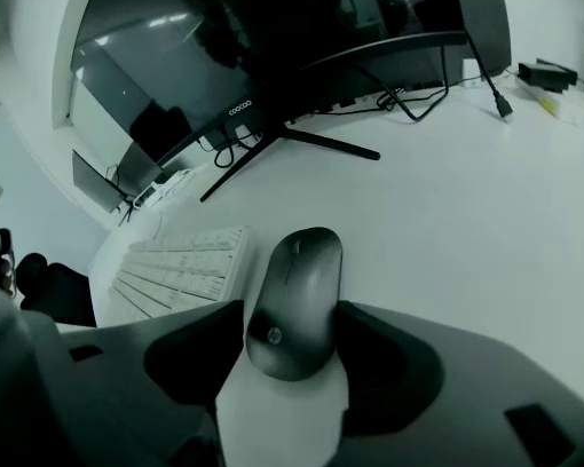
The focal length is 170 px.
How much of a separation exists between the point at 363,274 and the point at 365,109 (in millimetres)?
310

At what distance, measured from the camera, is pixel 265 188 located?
9.62 inches

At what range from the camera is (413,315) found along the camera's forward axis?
9.0 centimetres

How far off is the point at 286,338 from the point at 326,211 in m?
0.12

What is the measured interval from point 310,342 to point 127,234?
0.81 meters

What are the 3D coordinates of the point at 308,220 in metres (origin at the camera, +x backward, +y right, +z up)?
(-0.172, 0.017, 0.013)

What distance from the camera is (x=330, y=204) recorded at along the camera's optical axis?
6.77 inches

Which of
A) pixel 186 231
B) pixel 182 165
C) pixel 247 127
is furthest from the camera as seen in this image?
pixel 182 165

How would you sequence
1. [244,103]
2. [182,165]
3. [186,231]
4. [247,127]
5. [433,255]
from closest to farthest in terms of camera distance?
1. [433,255]
2. [244,103]
3. [186,231]
4. [247,127]
5. [182,165]

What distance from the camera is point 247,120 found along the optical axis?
0.37 meters

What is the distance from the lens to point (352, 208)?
0.514ft

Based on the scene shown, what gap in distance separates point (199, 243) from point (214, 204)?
0.484 ft

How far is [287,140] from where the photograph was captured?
317 millimetres

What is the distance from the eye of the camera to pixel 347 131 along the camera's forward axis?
0.24m

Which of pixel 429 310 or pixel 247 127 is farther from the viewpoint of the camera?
pixel 247 127

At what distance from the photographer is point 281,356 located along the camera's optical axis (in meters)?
0.08

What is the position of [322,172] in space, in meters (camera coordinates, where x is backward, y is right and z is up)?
(-0.208, 0.038, 0.077)

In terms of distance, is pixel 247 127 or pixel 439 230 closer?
pixel 439 230

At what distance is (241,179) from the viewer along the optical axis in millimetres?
302

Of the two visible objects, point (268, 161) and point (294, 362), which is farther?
point (268, 161)

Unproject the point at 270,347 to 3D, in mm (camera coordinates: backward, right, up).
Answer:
(-89, -12, -65)

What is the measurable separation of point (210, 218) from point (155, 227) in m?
0.27

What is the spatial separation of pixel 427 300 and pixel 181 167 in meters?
0.80
